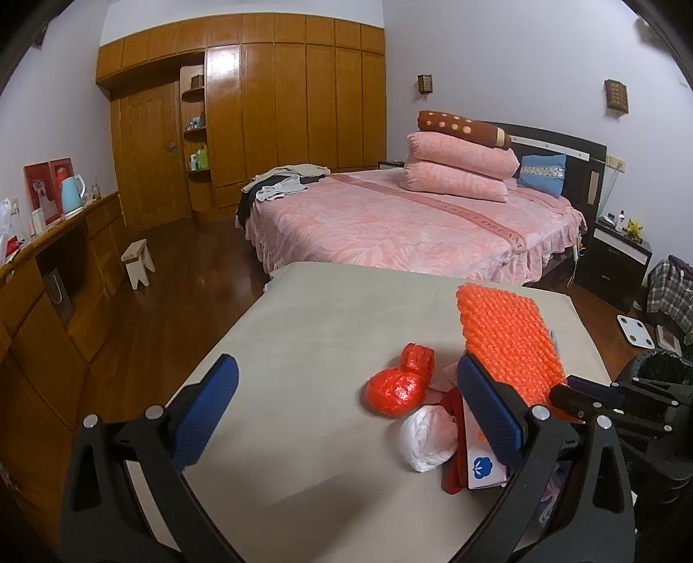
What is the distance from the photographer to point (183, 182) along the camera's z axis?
107.98 inches

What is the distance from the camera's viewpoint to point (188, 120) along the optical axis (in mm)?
2207

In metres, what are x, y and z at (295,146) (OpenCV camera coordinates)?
(-0.626, -1.638, 2.812)

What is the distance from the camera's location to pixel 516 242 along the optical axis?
33.41 inches

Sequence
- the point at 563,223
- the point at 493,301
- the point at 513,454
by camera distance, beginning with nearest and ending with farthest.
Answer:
the point at 513,454, the point at 493,301, the point at 563,223

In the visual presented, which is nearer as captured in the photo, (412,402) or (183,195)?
(412,402)

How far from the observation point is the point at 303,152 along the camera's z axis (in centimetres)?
289.2

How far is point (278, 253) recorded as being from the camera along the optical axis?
108.1 centimetres

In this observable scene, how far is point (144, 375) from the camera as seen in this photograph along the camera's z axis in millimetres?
867

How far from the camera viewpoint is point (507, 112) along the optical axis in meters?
1.721

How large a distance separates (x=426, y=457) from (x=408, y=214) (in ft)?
3.052

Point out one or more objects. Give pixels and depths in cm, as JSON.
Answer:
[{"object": "white plastic wad", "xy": [427, 439], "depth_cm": 18.5}, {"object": "beige table", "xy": [328, 312], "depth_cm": 40.2}]

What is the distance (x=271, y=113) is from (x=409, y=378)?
10.316 feet

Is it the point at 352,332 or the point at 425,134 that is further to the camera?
the point at 425,134

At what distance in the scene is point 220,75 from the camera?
1.935m

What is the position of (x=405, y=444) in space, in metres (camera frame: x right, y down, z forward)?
(0.047, 0.131, 0.188)

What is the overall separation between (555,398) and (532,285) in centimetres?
109.5

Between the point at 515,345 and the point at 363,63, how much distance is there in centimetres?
381.9
